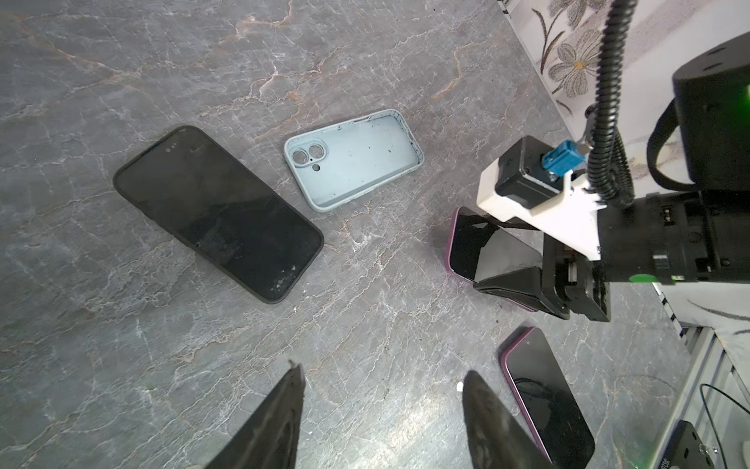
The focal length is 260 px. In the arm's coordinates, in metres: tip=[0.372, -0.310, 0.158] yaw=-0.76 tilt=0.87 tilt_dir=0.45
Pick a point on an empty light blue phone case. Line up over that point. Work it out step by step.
Empty light blue phone case: at (352, 158)
Where the gripper would land: (313, 351)
Error right in the picture ≈ 0.026 m
Error up in the picture ≈ 0.180 m
Picture right, in the arm's axes = (cos(yaw), sin(yaw)) = (cos(-0.76), sin(-0.76)) = (0.725, -0.689)
Picture up, in the arm's axes = (-sin(yaw), cos(yaw)) = (0.689, 0.725)
Move = error right · picture right + error up · picture up = 0.026 · (0.725, -0.689) + 0.180 · (0.689, 0.725) = (0.143, 0.113) m
New position = tip + move = (0.372, -0.310) + (0.143, 0.113) = (0.515, -0.197) m
Length of the move = √(0.143² + 0.113²) = 0.182 m
Lined up before moving (within 0.02 m)? 0.182 ≥ 0.02, so no
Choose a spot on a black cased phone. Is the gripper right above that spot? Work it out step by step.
Black cased phone: at (219, 215)
Where the gripper would land: (313, 351)
Error right in the picture ≈ -0.085 m
Error up in the picture ≈ 0.100 m
Picture right, in the arm's axes = (cos(yaw), sin(yaw)) = (cos(-0.76), sin(-0.76)) = (0.725, -0.689)
Picture up, in the arm's axes = (-sin(yaw), cos(yaw)) = (0.689, 0.725)
Move = error right · picture right + error up · picture up = -0.085 · (0.725, -0.689) + 0.100 · (0.689, 0.725) = (0.007, 0.131) m
New position = tip + move = (0.372, -0.310) + (0.007, 0.131) = (0.379, -0.179) m
Length of the move = √(0.007² + 0.131²) = 0.131 m
Lined up (within 0.02 m)? 0.131 ≥ 0.02, so no
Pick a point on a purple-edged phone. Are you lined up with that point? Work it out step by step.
Purple-edged phone: at (486, 251)
Where the gripper would land: (313, 351)
Error right in the picture ≈ 0.159 m
Error up in the picture ≈ 0.086 m
Picture right, in the arm's axes = (cos(yaw), sin(yaw)) = (cos(-0.76), sin(-0.76)) = (0.725, -0.689)
Picture up, in the arm's axes = (-sin(yaw), cos(yaw)) = (0.689, 0.725)
Move = error right · picture right + error up · picture up = 0.159 · (0.725, -0.689) + 0.086 · (0.689, 0.725) = (0.175, -0.047) m
New position = tip + move = (0.372, -0.310) + (0.175, -0.047) = (0.547, -0.357) m
Length of the move = √(0.175² + (-0.047)²) = 0.181 m
Lined up (within 0.02 m)? 0.181 ≥ 0.02, so no
